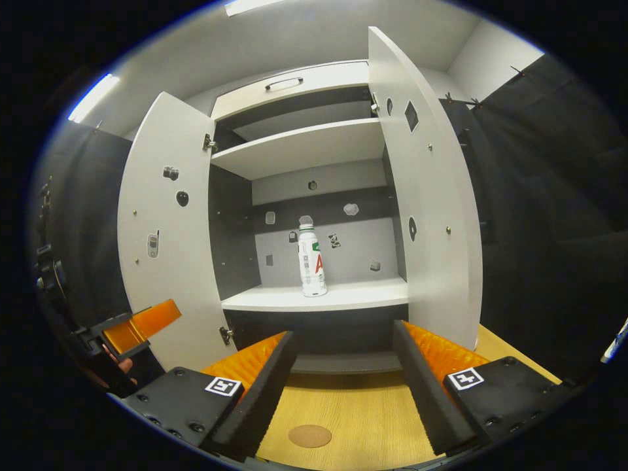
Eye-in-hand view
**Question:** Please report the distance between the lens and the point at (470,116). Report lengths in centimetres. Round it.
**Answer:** 70

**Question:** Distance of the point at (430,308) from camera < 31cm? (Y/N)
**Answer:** Y

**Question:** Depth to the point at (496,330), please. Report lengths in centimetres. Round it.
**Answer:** 67

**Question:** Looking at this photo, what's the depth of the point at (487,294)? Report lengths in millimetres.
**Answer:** 709

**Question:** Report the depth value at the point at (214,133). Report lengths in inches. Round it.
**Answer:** 19

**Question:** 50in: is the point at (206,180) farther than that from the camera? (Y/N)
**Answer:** N

